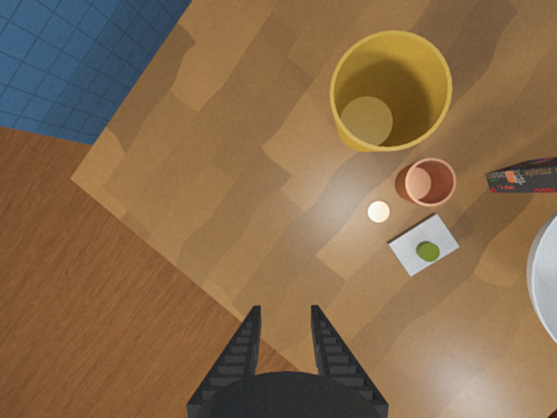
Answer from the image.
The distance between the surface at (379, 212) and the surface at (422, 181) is 0.057m.
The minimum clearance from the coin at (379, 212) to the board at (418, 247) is 0.022m.
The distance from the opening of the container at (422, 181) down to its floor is 0.050m.
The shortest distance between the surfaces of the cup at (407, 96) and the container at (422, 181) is 0.025m.
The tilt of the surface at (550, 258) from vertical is 90°.
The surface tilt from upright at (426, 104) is 7°.
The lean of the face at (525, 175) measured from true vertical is 0°.
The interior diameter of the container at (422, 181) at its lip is 0.042m.
